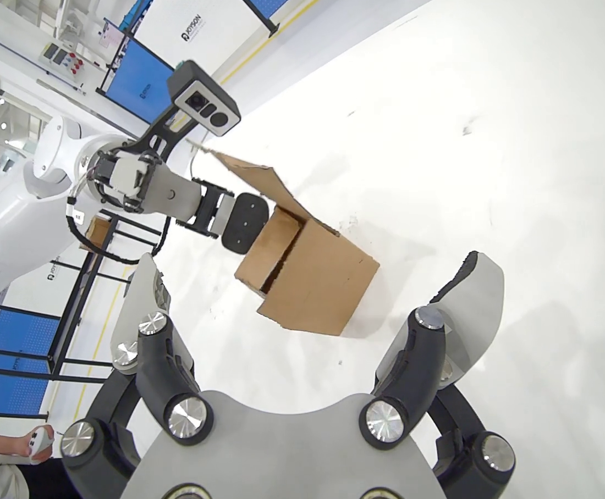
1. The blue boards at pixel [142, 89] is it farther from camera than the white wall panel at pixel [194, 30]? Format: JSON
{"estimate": true}
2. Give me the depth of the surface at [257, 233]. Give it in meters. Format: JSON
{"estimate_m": 0.255}
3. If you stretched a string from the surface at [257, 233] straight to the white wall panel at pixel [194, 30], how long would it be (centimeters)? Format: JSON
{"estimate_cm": 346.2}
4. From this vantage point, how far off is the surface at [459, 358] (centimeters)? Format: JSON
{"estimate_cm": 7.9}
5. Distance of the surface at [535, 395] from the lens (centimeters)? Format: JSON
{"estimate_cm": 15.4}
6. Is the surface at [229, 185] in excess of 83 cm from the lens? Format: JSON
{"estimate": false}
